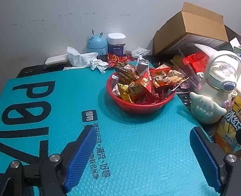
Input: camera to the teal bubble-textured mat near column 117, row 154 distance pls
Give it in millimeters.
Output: I'd say 296 mm.
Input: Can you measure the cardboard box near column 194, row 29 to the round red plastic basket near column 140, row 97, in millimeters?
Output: Estimated: 302 mm.
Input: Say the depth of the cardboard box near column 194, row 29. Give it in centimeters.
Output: 41.6 cm from the camera.
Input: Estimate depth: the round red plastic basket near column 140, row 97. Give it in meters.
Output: The depth is 0.348 m.
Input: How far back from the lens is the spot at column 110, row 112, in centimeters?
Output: I'd say 38.7 cm.
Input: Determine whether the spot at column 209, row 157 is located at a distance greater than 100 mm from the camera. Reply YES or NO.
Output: NO
